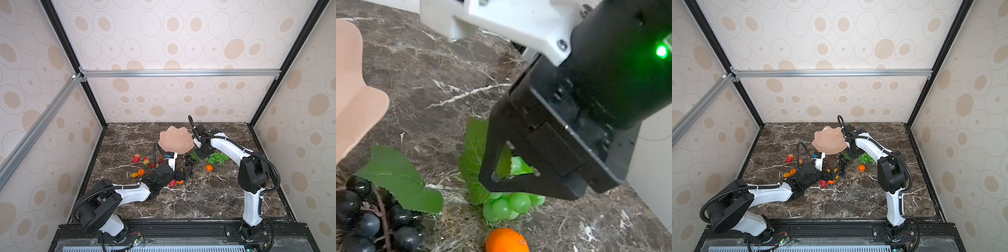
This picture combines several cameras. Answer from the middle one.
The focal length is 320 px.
Q: Is the surface at (601, 218) or is the surface at (570, 173) the farther one from the camera? Return JSON.
A: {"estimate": "surface at (601, 218)"}
Q: Is the surface at (436, 101) or is the surface at (445, 210) the farther one from the camera? Return JSON.
A: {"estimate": "surface at (436, 101)"}
Q: Is the surface at (443, 184) or is the surface at (410, 21) the farther one from the camera? Return JSON.
A: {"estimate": "surface at (410, 21)"}
Q: What is the distance between the camera and the surface at (378, 33), in meters? Return JSON.
A: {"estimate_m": 0.463}
Q: If you measured straight from the surface at (443, 184) to the surface at (445, 210) with a ruler, what would you get, in meters? Return JSON.
A: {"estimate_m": 0.032}
Q: What's the spatial distance between the surface at (601, 218) and the surface at (436, 101), in meters? Return JSON.
A: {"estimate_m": 0.276}
